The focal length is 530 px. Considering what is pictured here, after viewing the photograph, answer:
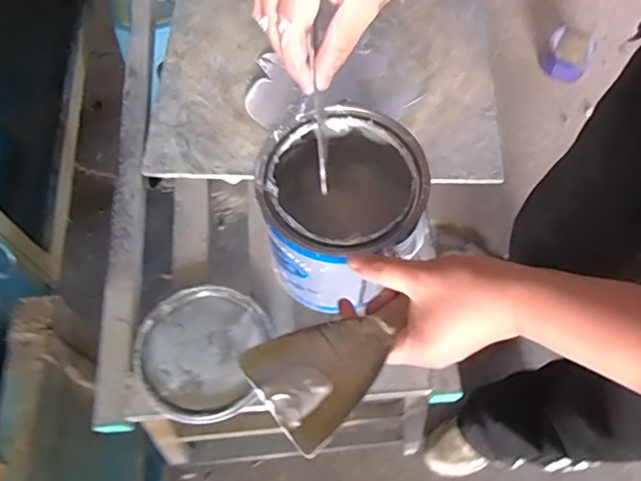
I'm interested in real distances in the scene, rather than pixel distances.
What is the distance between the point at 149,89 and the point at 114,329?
1.092 ft

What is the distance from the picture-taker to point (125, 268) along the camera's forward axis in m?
0.600

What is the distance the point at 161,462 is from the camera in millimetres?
907

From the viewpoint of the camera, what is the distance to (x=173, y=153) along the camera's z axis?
0.669 m

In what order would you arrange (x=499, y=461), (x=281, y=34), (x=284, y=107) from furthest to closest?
1. (x=499, y=461)
2. (x=284, y=107)
3. (x=281, y=34)

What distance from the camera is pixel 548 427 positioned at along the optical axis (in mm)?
753

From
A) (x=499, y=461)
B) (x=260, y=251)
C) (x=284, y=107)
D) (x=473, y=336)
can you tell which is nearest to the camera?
(x=473, y=336)

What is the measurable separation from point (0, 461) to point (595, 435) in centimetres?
64.9

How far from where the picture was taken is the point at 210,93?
70.6 centimetres

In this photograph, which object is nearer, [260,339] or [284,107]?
[260,339]

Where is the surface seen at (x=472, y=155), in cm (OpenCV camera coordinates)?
(18.8, -10.5, 65.8)

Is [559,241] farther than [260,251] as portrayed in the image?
Yes

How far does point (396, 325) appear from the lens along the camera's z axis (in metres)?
0.389

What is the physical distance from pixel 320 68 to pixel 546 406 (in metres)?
0.636

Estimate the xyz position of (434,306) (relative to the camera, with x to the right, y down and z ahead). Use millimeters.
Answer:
(78, 45, 366)

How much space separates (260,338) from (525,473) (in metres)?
0.881

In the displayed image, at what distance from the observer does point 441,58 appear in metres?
0.725

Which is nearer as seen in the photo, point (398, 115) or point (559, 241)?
point (398, 115)

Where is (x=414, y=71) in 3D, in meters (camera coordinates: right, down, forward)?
(0.126, -0.226, 0.711)

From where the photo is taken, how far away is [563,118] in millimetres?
1569

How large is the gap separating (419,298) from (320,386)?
90 millimetres

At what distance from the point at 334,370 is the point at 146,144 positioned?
43.5cm

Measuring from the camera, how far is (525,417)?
2.692 feet
